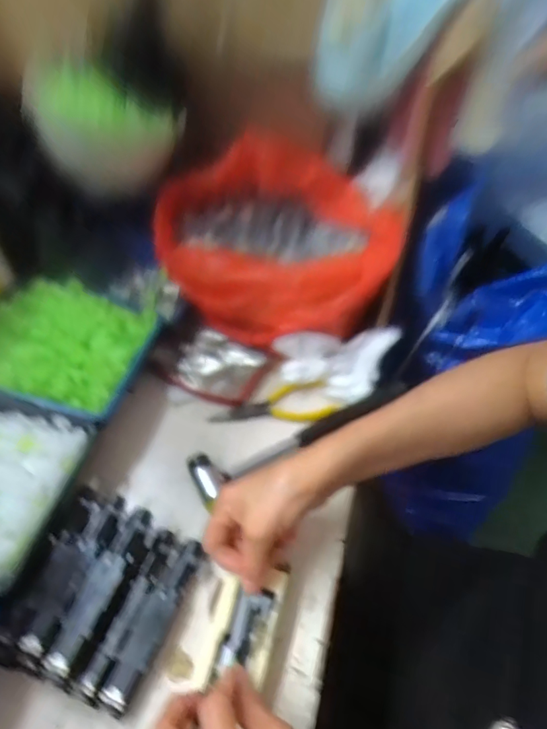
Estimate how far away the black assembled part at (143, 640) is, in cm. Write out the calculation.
Edges: (193, 541), (109, 711)
Actual size ≈ 14.3 cm
Size in the image = √((193 - 109)² + (711 - 541)²) = 190 px
Focal length ≈ 440 px
Distance from the camera = focal length × actual size / size in the image = 440 × 14.3 / 190 = 33.1 cm
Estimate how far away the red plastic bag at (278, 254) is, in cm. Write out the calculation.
Edges: (172, 180), (367, 308)
Actual size ≈ 26.2 cm
Size in the image = √((367 - 172)² + (308 - 180)²) = 233 px
Distance from the camera = focal length × actual size / size in the image = 440 × 26.2 / 233 = 49.5 cm
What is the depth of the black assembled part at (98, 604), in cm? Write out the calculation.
Edges: (148, 511), (47, 678)
Actual size ≈ 14.4 cm
Size in the image = √((148 - 47)² + (678 - 511)²) = 195 px
Distance from the camera = focal length × actual size / size in the image = 440 × 14.4 / 195 = 32.5 cm
